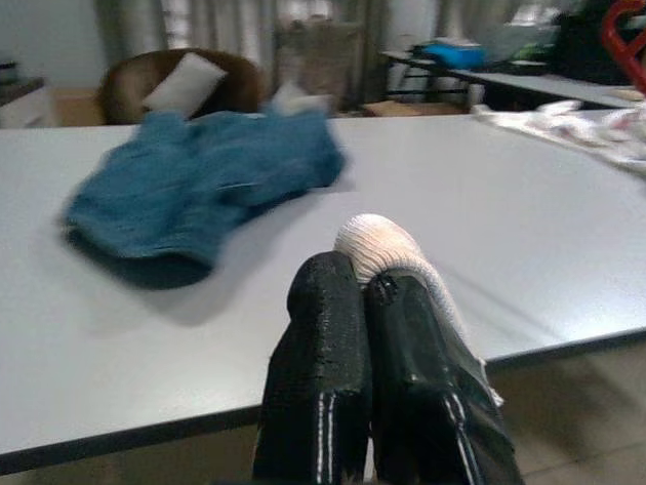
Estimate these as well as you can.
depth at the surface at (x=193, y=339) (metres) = 0.27
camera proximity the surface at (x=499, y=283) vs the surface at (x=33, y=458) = surface at (x=33, y=458)
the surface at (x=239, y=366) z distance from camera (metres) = 0.25
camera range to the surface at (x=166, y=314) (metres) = 0.29
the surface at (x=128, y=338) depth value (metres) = 0.27
